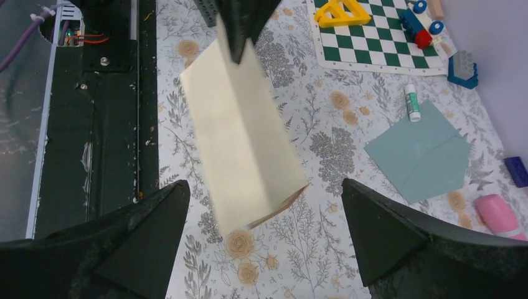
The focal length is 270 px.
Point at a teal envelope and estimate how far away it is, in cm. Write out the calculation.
Pixel: (418, 152)
Endpoints: (398, 122), (452, 191)
Span in the image = sqrt((452 - 398)**2 + (191 - 122)**2) = 88 px
Actual span ~ 16.3 cm
Depth = focal length * actual span / span in the image = 270 * 16.3 / 88 = 50.0 cm
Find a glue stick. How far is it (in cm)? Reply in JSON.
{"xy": [411, 99], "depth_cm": 54.8}
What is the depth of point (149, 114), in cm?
44.0
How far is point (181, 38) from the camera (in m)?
0.501
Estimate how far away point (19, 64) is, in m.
0.416
